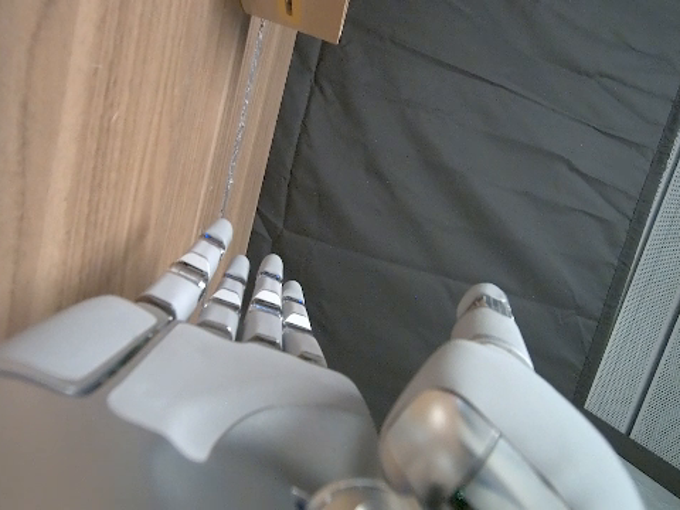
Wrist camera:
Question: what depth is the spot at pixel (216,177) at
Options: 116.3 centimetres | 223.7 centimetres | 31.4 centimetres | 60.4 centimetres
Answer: 31.4 centimetres

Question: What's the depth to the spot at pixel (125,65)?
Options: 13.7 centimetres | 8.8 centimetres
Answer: 13.7 centimetres

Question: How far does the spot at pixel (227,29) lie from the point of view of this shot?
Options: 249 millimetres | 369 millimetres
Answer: 249 millimetres

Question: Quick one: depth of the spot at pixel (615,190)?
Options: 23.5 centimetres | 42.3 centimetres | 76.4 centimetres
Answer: 76.4 centimetres

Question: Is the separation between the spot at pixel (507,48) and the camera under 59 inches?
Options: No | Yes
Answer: Yes

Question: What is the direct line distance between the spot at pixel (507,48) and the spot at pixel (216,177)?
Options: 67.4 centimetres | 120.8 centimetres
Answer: 67.4 centimetres

